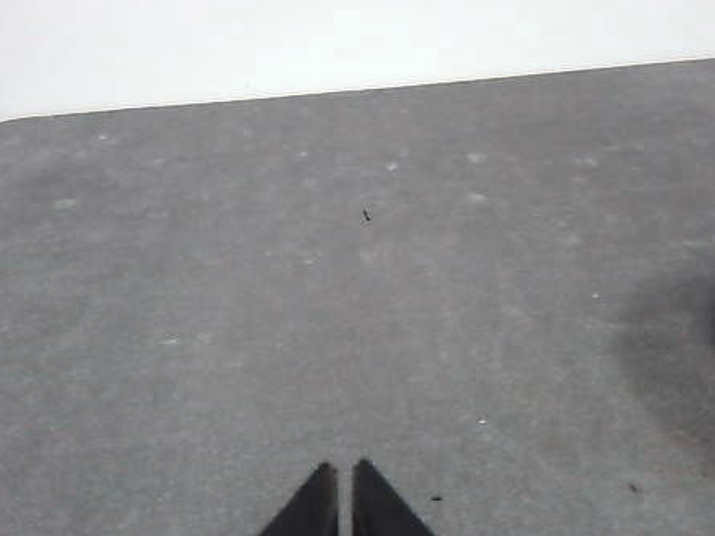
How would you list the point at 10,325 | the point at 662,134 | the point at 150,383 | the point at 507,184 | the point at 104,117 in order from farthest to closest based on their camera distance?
1. the point at 104,117
2. the point at 662,134
3. the point at 507,184
4. the point at 10,325
5. the point at 150,383

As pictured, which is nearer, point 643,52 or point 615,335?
point 615,335

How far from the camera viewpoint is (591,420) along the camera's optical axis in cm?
30.4

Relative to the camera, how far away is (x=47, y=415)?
0.32 m

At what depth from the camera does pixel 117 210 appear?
50.6cm

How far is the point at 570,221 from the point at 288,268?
177 mm

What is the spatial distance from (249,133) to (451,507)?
0.44 meters

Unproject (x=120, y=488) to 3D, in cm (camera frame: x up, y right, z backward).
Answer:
(-8.7, -9.3, -28.3)

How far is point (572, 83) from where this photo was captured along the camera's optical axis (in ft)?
2.28

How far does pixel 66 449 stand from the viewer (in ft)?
0.99

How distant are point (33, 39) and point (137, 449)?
0.49 meters

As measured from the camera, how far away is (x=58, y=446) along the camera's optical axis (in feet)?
1.00

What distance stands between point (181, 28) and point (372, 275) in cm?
36.5

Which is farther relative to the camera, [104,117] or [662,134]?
[104,117]

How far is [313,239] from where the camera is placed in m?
0.46

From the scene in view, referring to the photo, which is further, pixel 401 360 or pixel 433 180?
pixel 433 180

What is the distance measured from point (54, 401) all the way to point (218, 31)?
43.0 centimetres

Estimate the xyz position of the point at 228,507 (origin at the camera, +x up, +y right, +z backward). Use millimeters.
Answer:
(-90, -49, -271)

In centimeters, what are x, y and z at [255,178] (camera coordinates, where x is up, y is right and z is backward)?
(6.6, -7.5, -54.6)

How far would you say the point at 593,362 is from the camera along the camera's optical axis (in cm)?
33.6

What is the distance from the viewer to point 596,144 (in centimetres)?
56.2

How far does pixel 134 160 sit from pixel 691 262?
414 mm

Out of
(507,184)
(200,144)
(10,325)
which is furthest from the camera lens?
(200,144)
